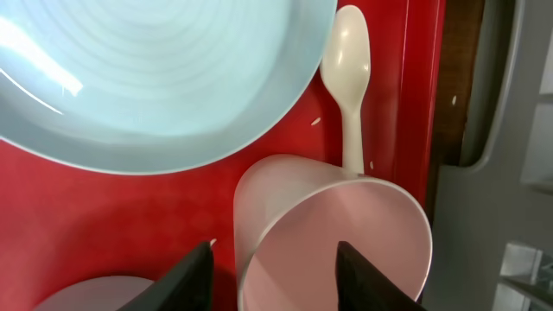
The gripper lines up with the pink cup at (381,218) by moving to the right.
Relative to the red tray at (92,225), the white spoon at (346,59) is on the right in the image.
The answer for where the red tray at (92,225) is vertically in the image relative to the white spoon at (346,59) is down.
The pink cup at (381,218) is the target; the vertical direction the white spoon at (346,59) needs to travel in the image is down.
